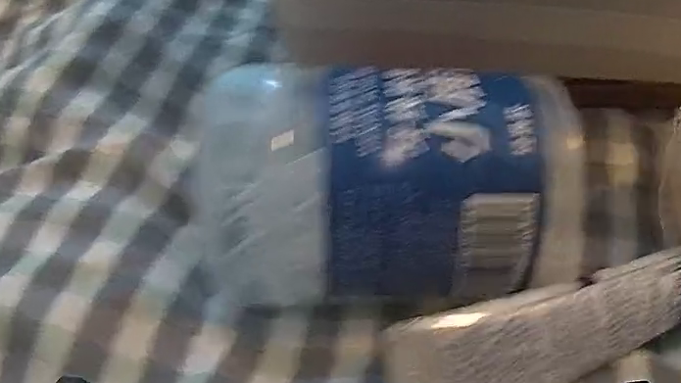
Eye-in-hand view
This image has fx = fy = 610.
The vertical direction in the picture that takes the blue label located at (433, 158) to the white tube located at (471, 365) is down.
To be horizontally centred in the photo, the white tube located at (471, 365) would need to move left.
